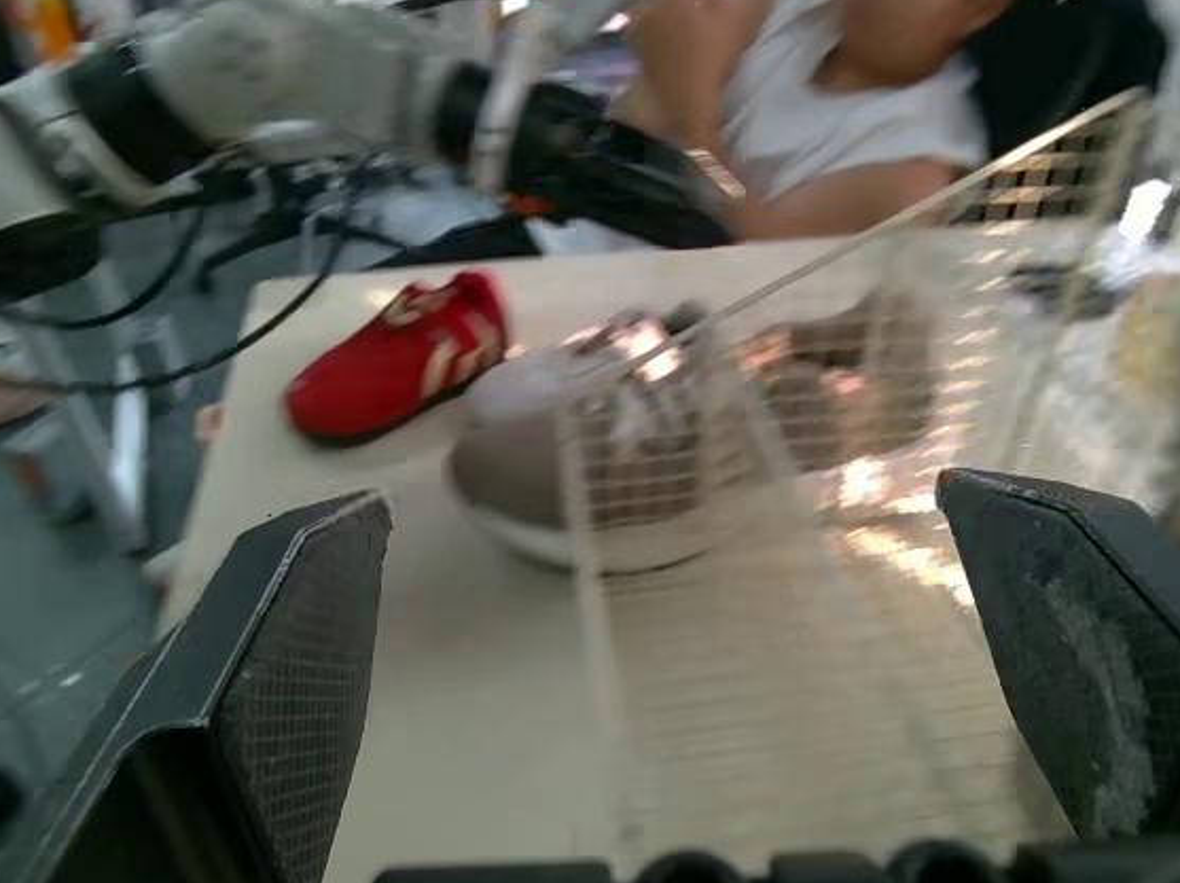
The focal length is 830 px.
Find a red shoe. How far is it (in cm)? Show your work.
Location: (433, 339)
Edges: (307, 433), (496, 291)
Span in the image = √((496 - 307)² + (433 - 291)²) = 236 px
True span ≈ 15.7 cm
Depth = focal length · true span / span in the image = 830 · 15.7 / 236 = 55.2 cm
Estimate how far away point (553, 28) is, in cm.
33.0
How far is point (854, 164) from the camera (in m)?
0.89
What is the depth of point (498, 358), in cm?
56.1
